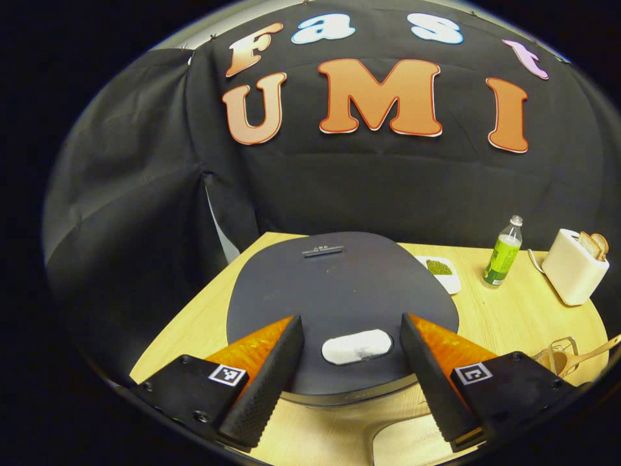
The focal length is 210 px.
How far does point x=330, y=186 lie from the point of view of this shot?
(1) 67.4 centimetres (2) 34.8 centimetres
1

Could you estimate how far point x=487, y=254 is from the camera?
(1) 29.2 centimetres (2) 81.8 centimetres (3) 48.9 centimetres
3

Could you estimate how far point x=330, y=185 is from the camera?
(1) 26.1 centimetres (2) 67.1 centimetres (3) 41.8 centimetres
2

